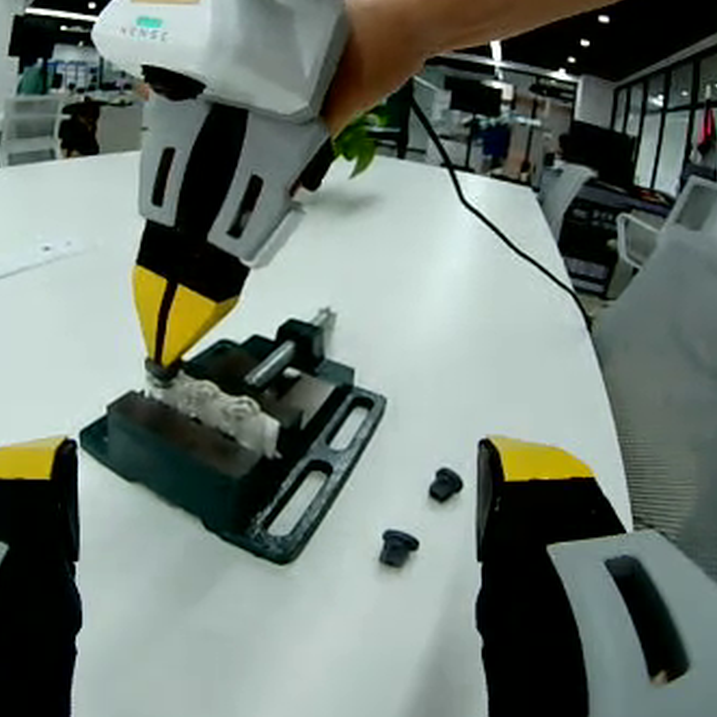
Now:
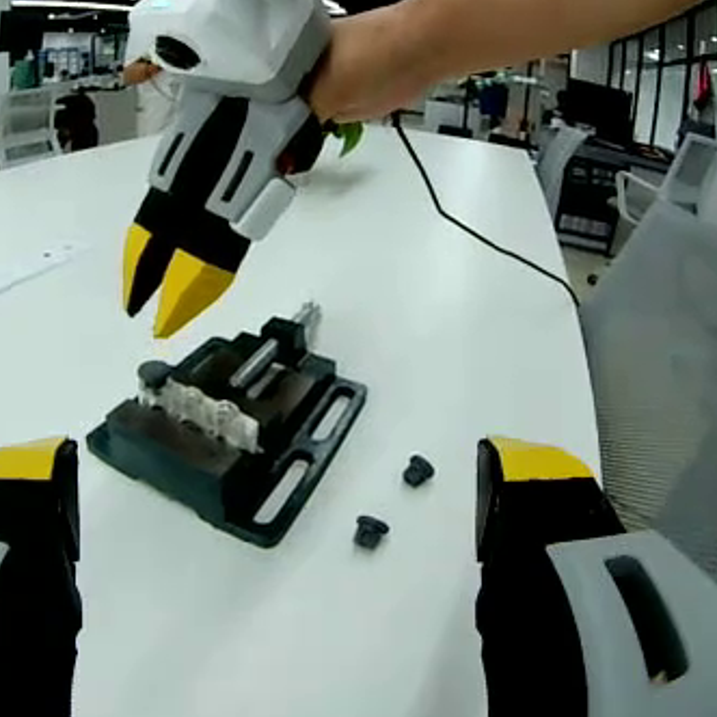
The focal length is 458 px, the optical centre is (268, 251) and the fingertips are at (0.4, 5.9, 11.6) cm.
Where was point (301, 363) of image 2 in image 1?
[318, 369]
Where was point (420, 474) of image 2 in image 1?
[447, 487]
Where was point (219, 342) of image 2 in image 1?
[228, 344]
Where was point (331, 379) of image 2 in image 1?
[349, 387]
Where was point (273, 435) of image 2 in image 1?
[290, 441]
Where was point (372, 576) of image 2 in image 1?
[398, 592]
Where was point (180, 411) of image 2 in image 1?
[191, 406]
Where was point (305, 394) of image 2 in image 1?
[324, 400]
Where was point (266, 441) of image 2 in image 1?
[284, 446]
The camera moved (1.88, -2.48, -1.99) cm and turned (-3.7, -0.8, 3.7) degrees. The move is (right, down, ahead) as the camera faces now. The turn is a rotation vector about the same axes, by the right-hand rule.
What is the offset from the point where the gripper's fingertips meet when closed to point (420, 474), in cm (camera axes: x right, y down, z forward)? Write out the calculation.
In image 1: (447, 487)
Lens distortion: too large to triangulate
Depth by eye ≈ 23.7 cm
Right of the camera ≈ 9.0 cm
Down from the camera ≈ 13.2 cm
Offset = (right, down, depth) - fingertips = (9.0, 13.2, 23.7) - (0.4, 5.9, 11.6) = (8.6, 7.3, 12.1) cm
Is that point where the fingertips would close? no
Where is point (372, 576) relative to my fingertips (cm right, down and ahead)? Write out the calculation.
In image 1: (398, 592)
Lens distortion: too large to triangulate
Depth by eye ≈ 18.6 cm
Right of the camera ≈ 5.3 cm
Down from the camera ≈ 16.6 cm
Offset = (right, down, depth) - fingertips = (5.3, 16.6, 18.6) - (0.4, 5.9, 11.6) = (4.9, 10.7, 7.0) cm
Is that point where the fingertips would close? no
